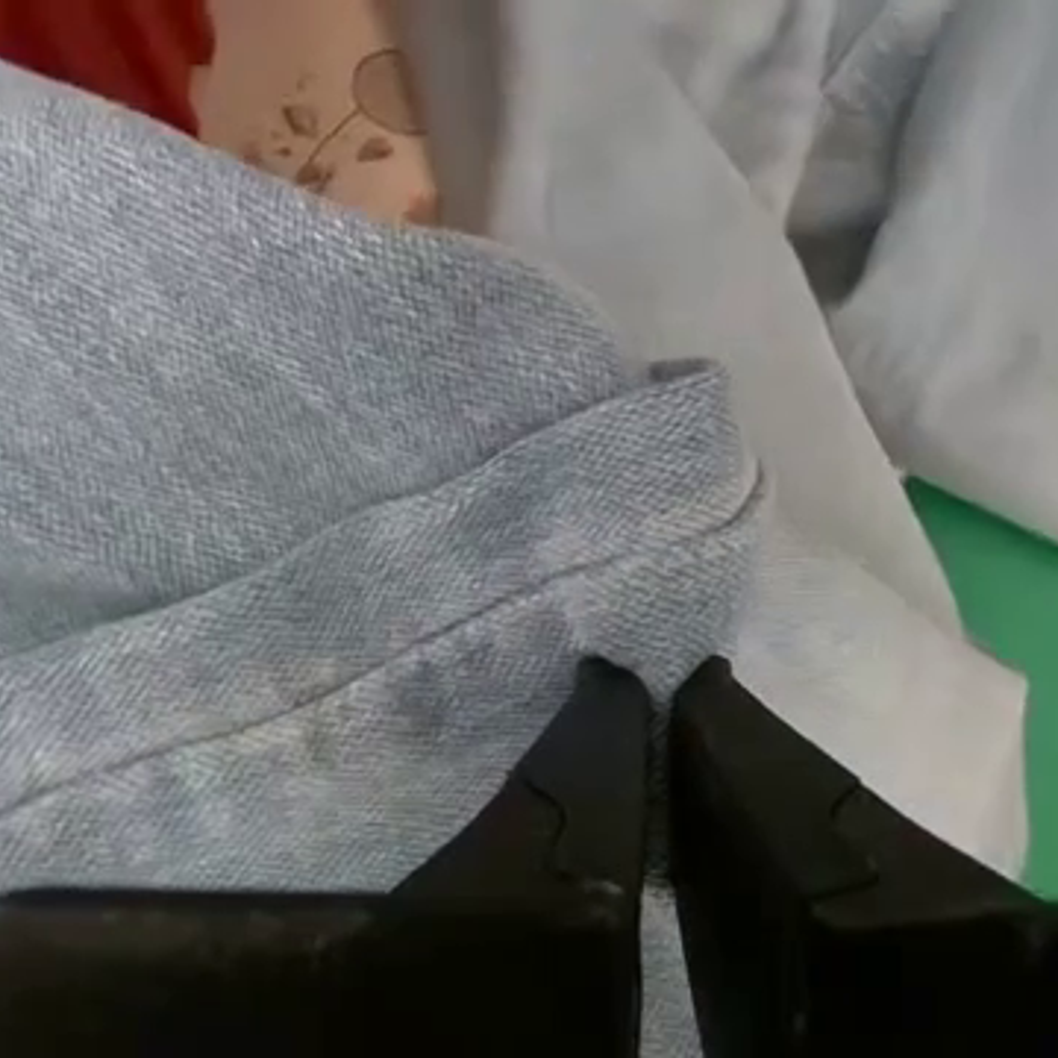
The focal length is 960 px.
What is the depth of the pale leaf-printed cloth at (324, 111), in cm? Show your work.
Physical span ≈ 6.9 cm
Opposite edges: (195, 111), (412, 111)
Span in the image = 412 − 195 = 217 px
Distance = focal length × physical span ÷ span in the image = 960 × 6.9 ÷ 217 = 30.5 cm
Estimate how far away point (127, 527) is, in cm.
13.0
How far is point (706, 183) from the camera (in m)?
0.274
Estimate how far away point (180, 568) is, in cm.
13.2
